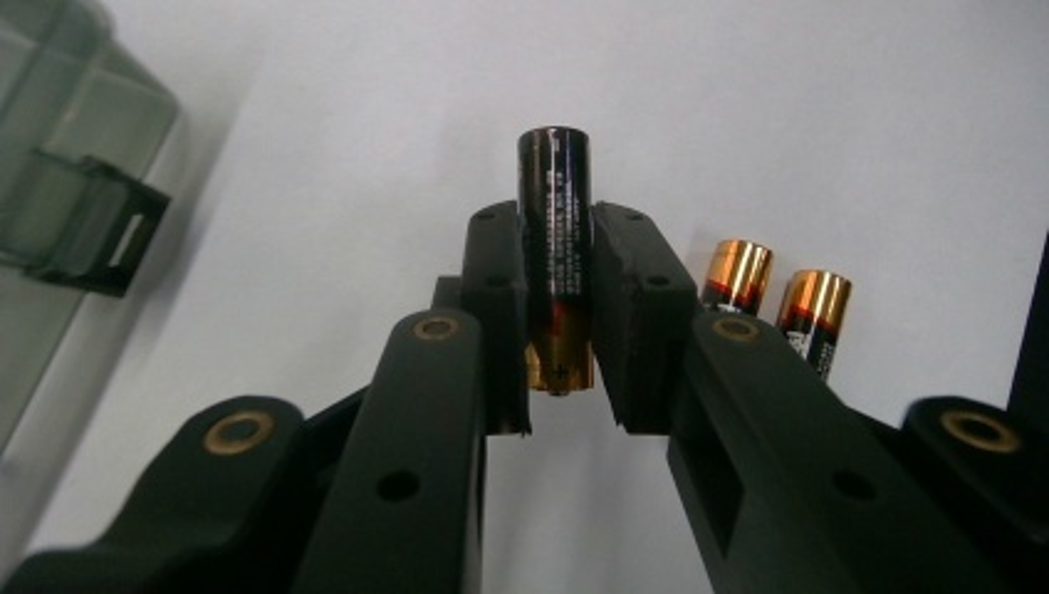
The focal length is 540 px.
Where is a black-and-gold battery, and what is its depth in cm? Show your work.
Location: (552, 147)
Endpoints: (552, 127), (563, 394)
Span in the image = sqrt((563 - 552)^2 + (394 - 127)^2) = 267 px
Real span: about 5.4 cm
Distance from the camera = focal length * real span / span in the image = 540 * 5.4 / 267 = 10.9 cm
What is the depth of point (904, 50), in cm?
15.6
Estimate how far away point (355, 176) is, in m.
0.137
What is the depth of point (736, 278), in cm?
13.2
